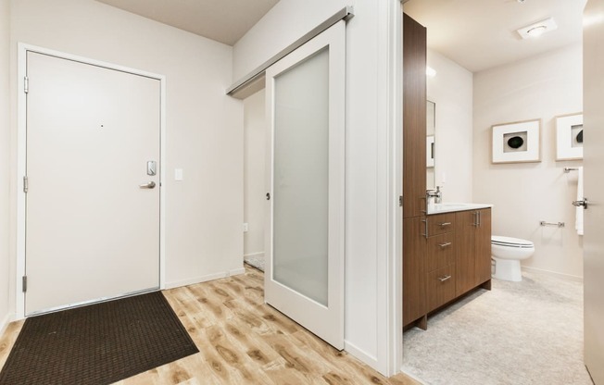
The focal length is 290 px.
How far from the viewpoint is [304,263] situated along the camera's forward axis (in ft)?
6.76

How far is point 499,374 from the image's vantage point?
1.51 meters

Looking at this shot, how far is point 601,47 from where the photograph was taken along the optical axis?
1263mm

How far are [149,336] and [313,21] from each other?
2.36m

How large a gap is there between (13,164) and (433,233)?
9.92 ft

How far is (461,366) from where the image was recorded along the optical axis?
1.57 metres

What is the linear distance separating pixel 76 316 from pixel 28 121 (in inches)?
58.9

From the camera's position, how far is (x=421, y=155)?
1.87 m

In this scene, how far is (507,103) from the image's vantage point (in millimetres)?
3428

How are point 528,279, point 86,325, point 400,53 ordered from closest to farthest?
point 400,53 → point 86,325 → point 528,279

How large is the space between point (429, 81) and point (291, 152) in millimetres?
1908

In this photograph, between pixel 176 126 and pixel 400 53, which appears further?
pixel 176 126

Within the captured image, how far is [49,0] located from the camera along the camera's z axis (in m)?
2.19

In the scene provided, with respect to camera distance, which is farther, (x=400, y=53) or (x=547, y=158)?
(x=547, y=158)

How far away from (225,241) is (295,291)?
1.27 m

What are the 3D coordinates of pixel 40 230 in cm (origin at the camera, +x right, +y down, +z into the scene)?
(-199, 29, 219)

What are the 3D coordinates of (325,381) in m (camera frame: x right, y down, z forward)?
(0.12, 0.95, 1.44)

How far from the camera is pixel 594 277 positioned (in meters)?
1.36

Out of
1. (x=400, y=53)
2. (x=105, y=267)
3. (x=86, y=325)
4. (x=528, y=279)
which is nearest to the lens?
(x=400, y=53)

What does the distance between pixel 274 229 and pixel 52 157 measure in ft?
5.89

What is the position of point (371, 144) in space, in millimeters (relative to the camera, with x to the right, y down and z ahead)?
(380, -259, 1563)

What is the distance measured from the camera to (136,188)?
256 cm

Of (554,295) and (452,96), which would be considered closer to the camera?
(554,295)
